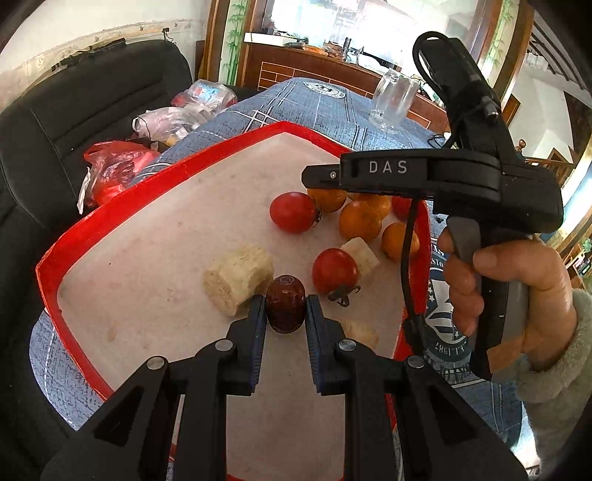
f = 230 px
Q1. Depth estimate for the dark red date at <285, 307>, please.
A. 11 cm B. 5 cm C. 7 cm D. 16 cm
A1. A

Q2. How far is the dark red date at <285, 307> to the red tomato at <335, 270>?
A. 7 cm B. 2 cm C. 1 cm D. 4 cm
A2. D

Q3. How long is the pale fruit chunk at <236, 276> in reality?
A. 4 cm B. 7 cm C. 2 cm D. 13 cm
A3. A

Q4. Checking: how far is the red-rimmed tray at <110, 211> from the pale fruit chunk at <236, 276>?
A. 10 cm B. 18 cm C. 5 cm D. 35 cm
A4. A

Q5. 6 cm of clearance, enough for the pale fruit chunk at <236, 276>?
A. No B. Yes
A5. B

